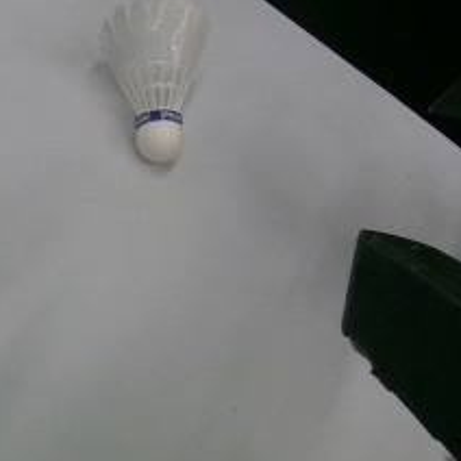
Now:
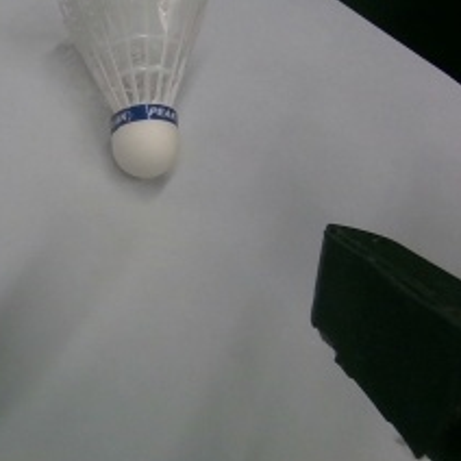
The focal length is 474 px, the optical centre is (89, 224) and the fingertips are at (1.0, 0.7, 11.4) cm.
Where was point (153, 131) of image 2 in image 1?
[165, 128]
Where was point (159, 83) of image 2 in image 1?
[171, 95]
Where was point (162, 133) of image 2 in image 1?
[171, 130]
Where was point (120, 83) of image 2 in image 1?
[143, 94]
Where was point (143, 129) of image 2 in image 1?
[158, 127]
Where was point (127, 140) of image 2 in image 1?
[146, 134]
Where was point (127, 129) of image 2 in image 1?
[146, 126]
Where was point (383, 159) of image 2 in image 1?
[337, 159]
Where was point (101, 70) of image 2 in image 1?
[128, 85]
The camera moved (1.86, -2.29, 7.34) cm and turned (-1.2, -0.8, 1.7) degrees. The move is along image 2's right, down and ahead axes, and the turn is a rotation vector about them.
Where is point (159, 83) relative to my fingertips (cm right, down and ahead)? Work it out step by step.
Same point in image 1: (171, 95)
Lens distortion: small
Corrected for the turn = (171, 95) rotated by (1.2, 0.8, -1.7) degrees = (174, 81)
Parallax in x = 174 − 159 = 15 px
Pixels from centre = 174 − 89 = 85 px
Depth = (focal length × move right − pixels from centre × move ahead) ÷ parallax = (474 × 1.86 − 85 × 7.34) ÷ 15 = (881.64 − 623.9) ÷ 15 = 257.74 ÷ 15 = 17.2 cm
Right of the camera = (x − centre x) × depth ÷ focal length = (159 − 89) × 17.2 ÷ 474 = 2.5 cm
Down from the camera = (y − centre y) × depth ÷ focal length = (83 − 224) × 17.2 ÷ 474 = -5.1 cm
From the fingertips = (right, down, depth) − fingertips = (2.5, -5.1, 17.2) − (1.0, 0.7, 11.4) = (1.5, -5.8, 5.8) cm
If I closed now, would that point be between the fingertips? no
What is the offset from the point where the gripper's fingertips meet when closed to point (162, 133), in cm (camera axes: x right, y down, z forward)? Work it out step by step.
Same point in image 1: (171, 130)
Lens distortion: small, but the shift is too small to rely on once the turn is undone
Depth by eye ≈ 17.2 cm
Right of the camera = (x − centre x) × depth ÷ focal length = (162 − 89) × 17.2 ÷ 474 = 2.6 cm
Down from the camera = (y − centre y) × depth ÷ focal length = (133 − 224) × 17.2 ÷ 474 = -3.3 cm
From the fingertips = (right, down, depth) − fingertips = (2.6, -3.3, 17.2) − (1.0, 0.7, 11.4) = (1.6, -4.0, 5.8) cm
If I closed now, would that point be between the fingertips? no
